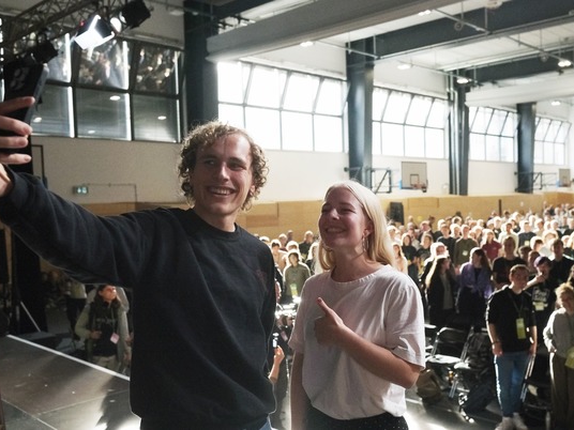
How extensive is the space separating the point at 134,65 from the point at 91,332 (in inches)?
363

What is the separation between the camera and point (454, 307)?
296 inches

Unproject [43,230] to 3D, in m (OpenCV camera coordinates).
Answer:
(-0.49, 0.03, 1.10)

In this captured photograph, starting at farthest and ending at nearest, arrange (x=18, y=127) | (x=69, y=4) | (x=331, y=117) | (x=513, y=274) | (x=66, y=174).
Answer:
(x=331, y=117) > (x=66, y=174) > (x=69, y=4) > (x=513, y=274) > (x=18, y=127)

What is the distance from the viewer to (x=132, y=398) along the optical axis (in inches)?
54.6

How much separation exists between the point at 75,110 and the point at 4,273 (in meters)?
4.81

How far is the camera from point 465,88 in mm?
22054

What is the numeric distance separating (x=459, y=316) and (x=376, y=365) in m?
5.70

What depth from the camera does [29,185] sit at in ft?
3.55

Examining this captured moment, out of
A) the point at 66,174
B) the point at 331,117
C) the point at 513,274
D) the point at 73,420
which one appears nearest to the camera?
the point at 73,420

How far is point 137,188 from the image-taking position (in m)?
13.5

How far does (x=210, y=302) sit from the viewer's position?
1363mm

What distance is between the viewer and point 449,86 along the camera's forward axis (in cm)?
2186

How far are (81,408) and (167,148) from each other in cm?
1038

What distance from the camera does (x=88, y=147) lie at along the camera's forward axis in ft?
41.3

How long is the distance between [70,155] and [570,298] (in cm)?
1046

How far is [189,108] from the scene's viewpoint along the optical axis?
46.8 feet

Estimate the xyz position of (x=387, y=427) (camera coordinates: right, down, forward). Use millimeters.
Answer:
(322, 683, 1786)

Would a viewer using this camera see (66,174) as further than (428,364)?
Yes

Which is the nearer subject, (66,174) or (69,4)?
(69,4)

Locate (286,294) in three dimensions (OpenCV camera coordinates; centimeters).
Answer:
(-1, 119, 831)

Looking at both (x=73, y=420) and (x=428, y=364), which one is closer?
(x=73, y=420)

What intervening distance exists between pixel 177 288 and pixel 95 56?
42.3ft
